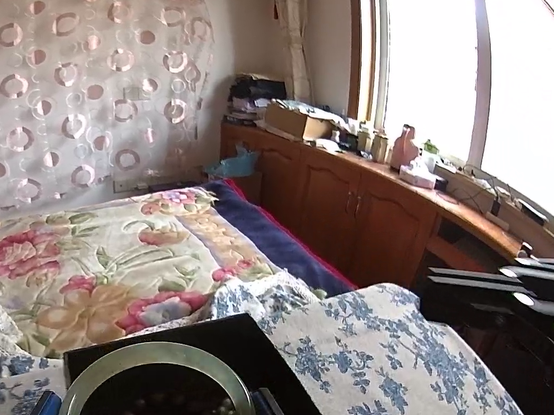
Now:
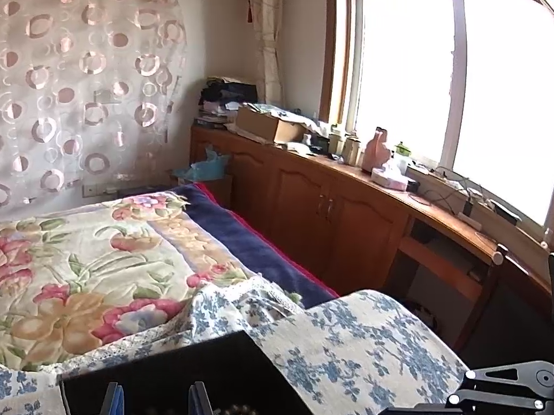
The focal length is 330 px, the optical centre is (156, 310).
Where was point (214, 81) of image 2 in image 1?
[243, 78]
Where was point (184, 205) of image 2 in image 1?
[213, 200]
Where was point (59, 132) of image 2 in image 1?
[89, 129]
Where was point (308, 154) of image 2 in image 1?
[336, 151]
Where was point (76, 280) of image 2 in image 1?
[103, 272]
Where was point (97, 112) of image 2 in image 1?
[126, 108]
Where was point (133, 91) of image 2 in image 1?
[161, 87]
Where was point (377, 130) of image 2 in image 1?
[405, 127]
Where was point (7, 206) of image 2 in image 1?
[38, 201]
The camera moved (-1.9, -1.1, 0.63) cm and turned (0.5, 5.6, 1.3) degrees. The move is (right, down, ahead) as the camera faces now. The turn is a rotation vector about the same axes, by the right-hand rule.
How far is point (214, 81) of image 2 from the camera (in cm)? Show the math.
In image 1: (243, 78)
Lens distortion: too large to triangulate
Depth by eye ≈ 170.8 cm
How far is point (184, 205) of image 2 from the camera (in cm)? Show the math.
In image 1: (213, 200)
Lens distortion: small
With the camera's turn undone = (213, 200) rotated by (-0.5, -5.6, -1.3) degrees = (178, 204)
Disparity in x = 178 - 184 = -6 px, too small to triangulate
Depth by eye ≈ 128.9 cm
